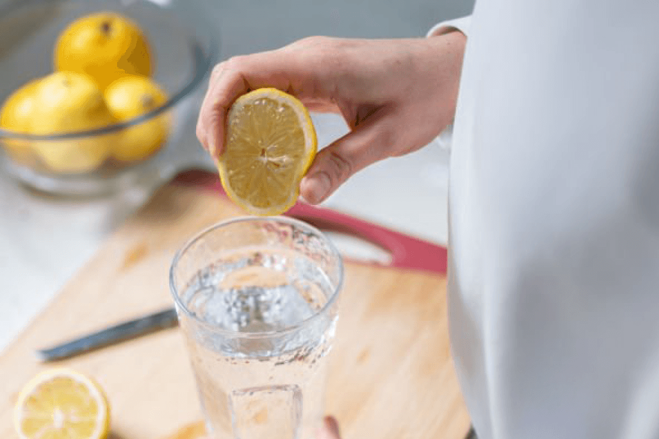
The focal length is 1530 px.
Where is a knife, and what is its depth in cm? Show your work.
Location: (112, 335)
Edge pixels: (39, 357), (177, 315)
Size in the image = sqrt((177 - 39)^2 + (357 - 315)^2) = 144 px
Actual size: about 9.4 cm
Depth = focal length * actual size / size in the image = 1530 * 9.4 / 144 = 99.9 cm
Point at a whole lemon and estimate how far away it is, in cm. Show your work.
Location: (70, 116)
Edge pixels: (60, 72), (78, 173)
Size in the image = sqrt((78 - 60)^2 + (173 - 72)^2) = 103 px
Actual size: about 7.2 cm
Depth = focal length * actual size / size in the image = 1530 * 7.2 / 103 = 107.0 cm
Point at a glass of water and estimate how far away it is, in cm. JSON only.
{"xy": [259, 335], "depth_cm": 83.8}
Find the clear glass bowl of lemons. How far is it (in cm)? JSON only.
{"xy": [75, 78], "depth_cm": 108.4}
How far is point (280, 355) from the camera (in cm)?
86.1
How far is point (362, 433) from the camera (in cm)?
95.1
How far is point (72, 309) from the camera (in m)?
1.02
